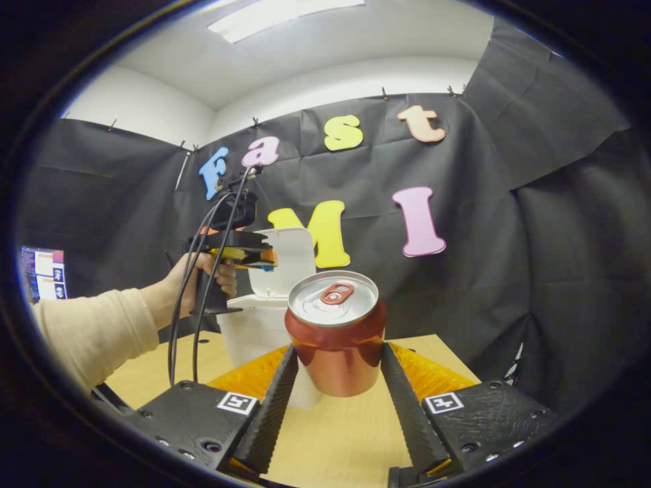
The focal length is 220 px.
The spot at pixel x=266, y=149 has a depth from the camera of 42 in.
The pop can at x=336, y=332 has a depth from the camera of 4 in.
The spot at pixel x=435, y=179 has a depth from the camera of 29 in.
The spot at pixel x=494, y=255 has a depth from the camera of 25 in.
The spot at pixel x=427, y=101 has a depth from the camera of 30 in.
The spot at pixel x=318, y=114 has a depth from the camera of 39 in.
